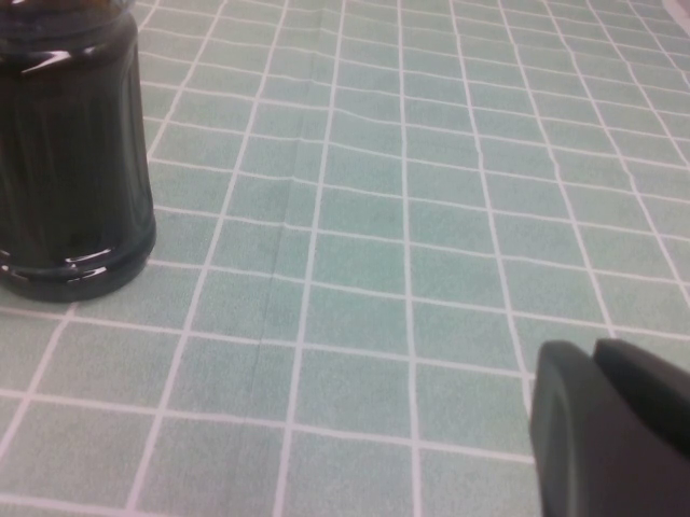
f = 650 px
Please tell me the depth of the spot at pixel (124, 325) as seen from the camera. 29.7 centimeters.
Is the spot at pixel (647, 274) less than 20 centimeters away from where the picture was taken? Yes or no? No.
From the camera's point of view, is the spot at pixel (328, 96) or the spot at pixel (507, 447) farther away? The spot at pixel (328, 96).
